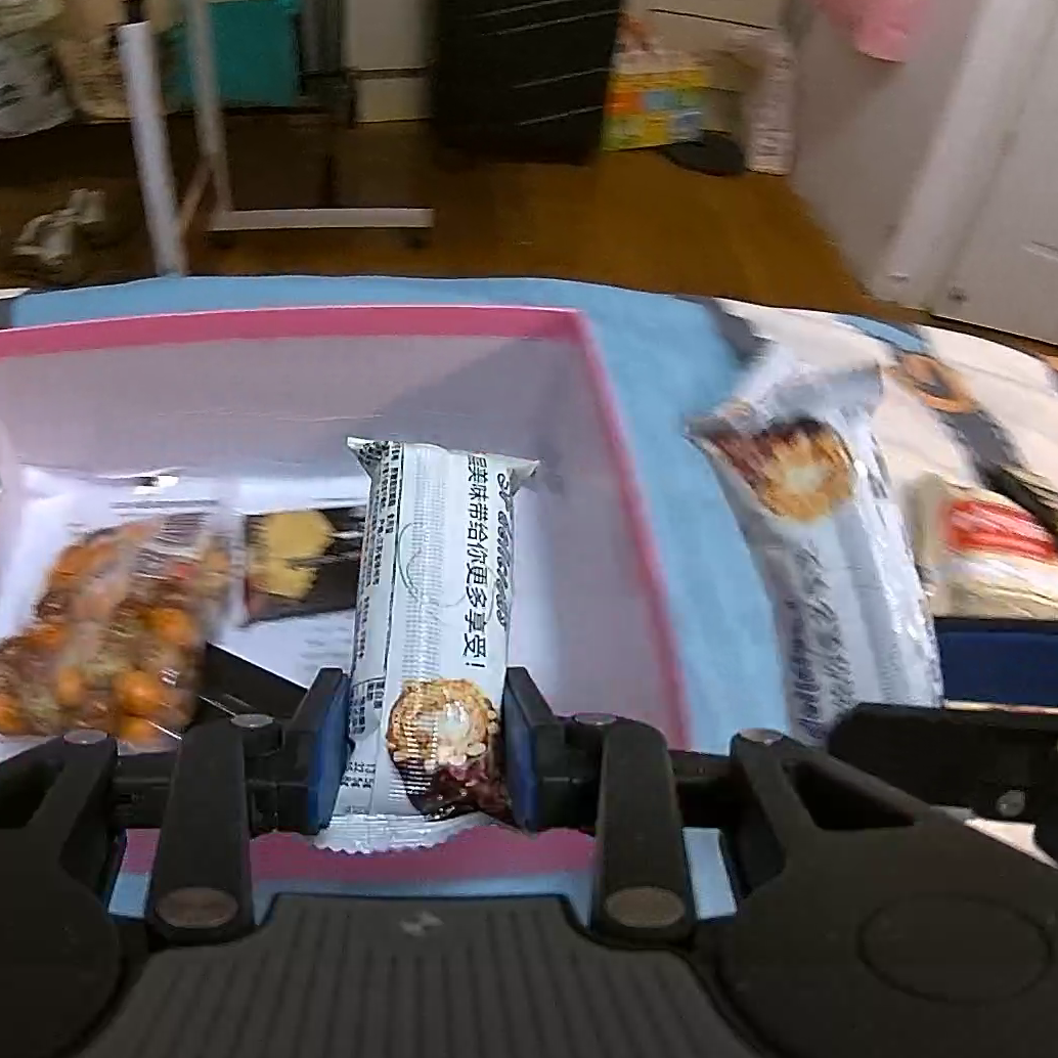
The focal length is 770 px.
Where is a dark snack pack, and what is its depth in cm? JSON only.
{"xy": [289, 561], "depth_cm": 34.7}
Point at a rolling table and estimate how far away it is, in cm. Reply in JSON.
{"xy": [149, 116], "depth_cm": 75.1}
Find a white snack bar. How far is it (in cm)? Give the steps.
Location: (437, 593)
Edge pixels: (355, 645), (507, 658)
Apparent size = √((507 - 355)² + (658 - 645)²) = 153 px
Real size ≈ 3.1 cm
Distance from the camera = focal length × real size / apparent size = 770 × 3.1 / 153 = 15.6 cm
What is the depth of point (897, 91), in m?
1.060
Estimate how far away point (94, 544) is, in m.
0.339
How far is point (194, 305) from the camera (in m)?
0.479
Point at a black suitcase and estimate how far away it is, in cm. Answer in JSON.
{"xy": [529, 30], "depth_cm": 122.1}
